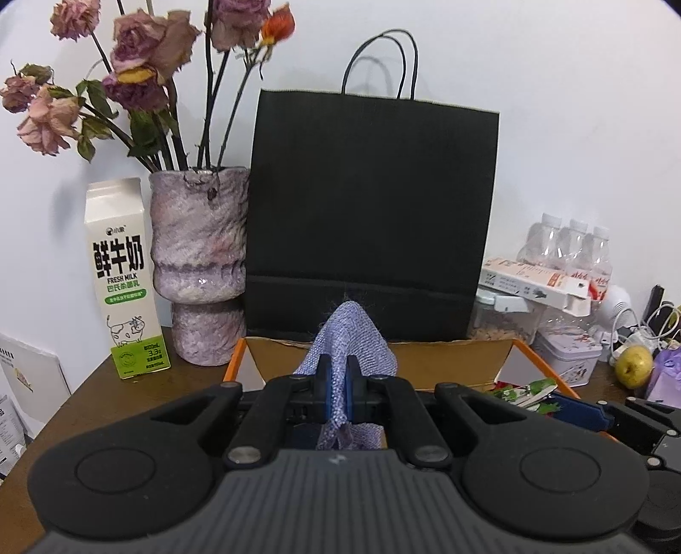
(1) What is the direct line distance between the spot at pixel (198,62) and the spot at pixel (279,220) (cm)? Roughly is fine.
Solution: 29
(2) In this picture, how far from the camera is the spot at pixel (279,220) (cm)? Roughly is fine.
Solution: 31
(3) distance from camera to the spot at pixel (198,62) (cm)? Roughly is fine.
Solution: 34
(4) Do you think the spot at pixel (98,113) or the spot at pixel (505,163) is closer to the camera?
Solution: spot at pixel (98,113)
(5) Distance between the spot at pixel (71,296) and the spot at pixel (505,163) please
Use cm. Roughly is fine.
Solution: 80
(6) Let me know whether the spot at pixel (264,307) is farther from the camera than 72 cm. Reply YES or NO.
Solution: NO
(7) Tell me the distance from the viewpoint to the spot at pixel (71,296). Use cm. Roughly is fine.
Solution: 47
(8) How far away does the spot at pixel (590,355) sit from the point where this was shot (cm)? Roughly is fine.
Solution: 34
